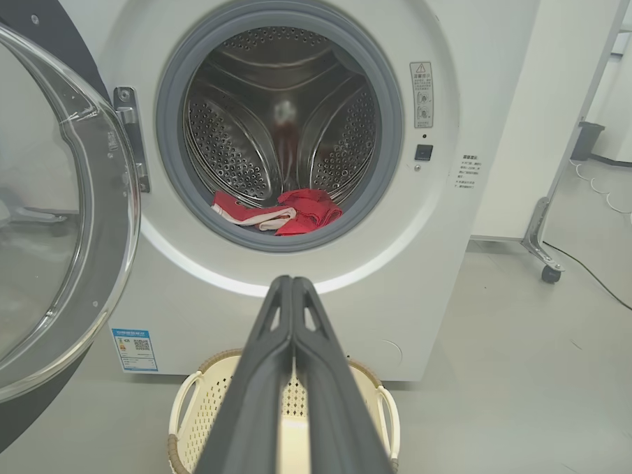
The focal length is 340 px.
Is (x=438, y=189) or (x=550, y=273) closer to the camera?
(x=438, y=189)

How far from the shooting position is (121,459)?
49.9 cm

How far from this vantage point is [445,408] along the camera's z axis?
2.176 feet

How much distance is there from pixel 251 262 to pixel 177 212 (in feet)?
0.451

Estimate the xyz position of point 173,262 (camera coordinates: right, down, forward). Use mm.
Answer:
(-221, 40, 513)

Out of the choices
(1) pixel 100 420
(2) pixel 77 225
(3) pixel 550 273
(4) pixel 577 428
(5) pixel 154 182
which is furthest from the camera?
(3) pixel 550 273

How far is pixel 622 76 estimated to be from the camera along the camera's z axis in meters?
2.734

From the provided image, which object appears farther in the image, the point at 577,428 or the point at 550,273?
the point at 550,273

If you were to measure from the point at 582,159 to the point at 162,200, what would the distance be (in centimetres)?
339.2

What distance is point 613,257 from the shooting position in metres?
1.392

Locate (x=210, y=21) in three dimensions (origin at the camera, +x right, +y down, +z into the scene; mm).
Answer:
(-126, -260, 404)

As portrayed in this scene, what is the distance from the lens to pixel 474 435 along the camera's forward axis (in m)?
0.617

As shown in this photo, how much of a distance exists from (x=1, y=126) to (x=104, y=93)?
153 millimetres

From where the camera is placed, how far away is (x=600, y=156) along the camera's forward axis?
2.971 metres

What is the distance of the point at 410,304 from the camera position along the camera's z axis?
22.73 inches

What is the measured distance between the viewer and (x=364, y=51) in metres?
0.419

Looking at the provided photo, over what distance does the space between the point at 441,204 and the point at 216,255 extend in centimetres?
34.7

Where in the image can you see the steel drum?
(230,142)
